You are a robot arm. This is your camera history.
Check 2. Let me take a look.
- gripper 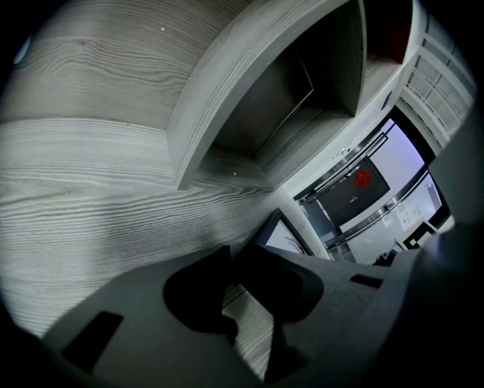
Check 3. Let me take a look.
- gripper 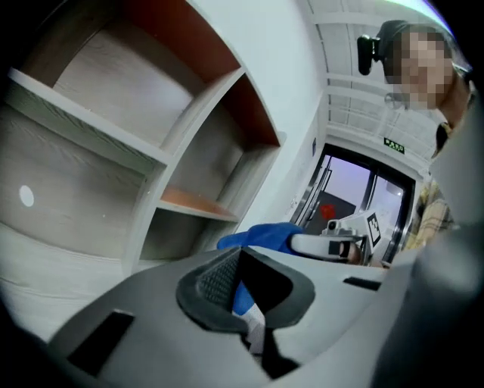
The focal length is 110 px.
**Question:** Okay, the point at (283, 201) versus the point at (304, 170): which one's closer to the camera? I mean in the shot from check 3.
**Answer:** point at (283, 201)

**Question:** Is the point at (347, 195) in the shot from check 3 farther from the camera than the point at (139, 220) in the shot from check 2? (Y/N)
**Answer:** Y

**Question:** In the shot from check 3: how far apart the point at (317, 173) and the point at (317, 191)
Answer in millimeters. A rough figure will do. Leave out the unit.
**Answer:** 462

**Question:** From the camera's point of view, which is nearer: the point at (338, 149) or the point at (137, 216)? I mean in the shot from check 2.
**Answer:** point at (137, 216)

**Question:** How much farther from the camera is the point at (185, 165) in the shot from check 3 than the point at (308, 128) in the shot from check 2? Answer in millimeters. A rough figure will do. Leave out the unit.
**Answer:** 52

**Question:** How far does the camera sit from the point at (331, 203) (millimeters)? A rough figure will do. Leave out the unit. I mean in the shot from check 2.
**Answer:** 2276

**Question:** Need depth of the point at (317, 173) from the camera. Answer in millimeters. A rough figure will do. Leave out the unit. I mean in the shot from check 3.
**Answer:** 1812

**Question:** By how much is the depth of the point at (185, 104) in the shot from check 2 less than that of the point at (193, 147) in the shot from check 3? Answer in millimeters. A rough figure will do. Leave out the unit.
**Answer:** 175

